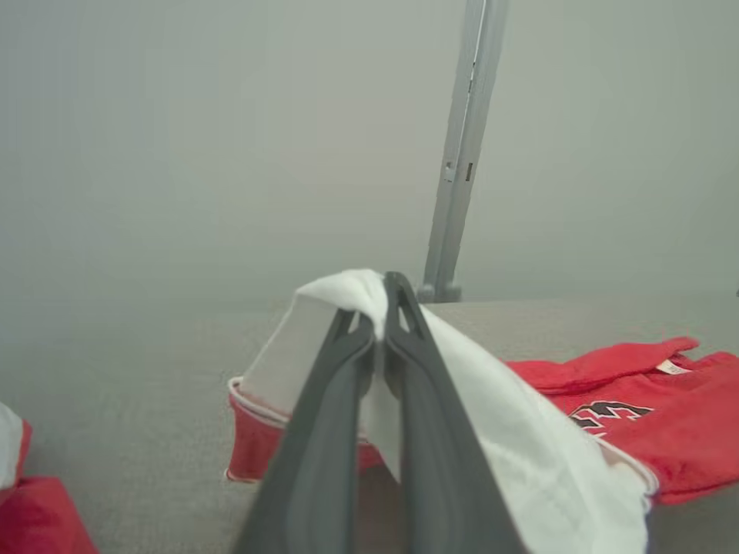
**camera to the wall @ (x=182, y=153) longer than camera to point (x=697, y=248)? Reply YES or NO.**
NO

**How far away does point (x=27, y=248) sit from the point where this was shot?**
about 0.594 m

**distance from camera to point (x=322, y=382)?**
about 0.071 m

